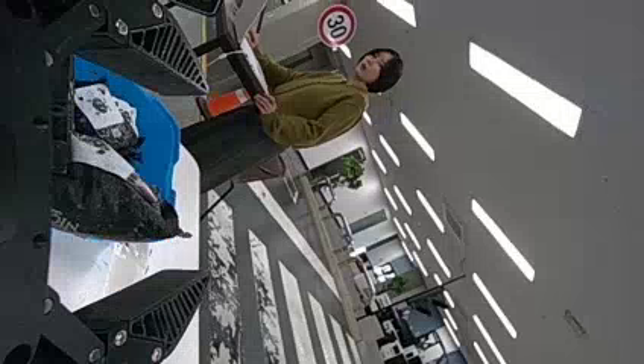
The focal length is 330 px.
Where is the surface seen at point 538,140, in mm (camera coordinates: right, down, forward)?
(1850, -353, 2867)

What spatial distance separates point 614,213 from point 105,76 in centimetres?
305.6

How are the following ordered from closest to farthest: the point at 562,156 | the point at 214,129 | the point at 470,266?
1. the point at 214,129
2. the point at 562,156
3. the point at 470,266

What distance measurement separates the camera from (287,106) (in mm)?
1691

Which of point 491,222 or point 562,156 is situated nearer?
point 562,156

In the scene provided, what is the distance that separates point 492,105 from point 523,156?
0.604 metres

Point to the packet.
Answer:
(113, 208)

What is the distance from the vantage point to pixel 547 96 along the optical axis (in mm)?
2357

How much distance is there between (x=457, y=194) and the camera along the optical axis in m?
5.366

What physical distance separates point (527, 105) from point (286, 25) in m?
4.927

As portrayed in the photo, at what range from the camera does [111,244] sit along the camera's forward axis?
0.481 m

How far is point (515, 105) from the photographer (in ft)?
9.834

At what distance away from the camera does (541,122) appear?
107.40 inches

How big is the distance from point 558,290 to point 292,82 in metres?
3.707

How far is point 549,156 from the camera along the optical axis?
9.233 ft

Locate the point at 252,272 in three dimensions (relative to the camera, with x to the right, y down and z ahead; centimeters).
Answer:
(-68.0, 84.3, 301.6)

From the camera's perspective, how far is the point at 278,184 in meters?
6.176

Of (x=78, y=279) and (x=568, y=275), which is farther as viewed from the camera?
(x=568, y=275)
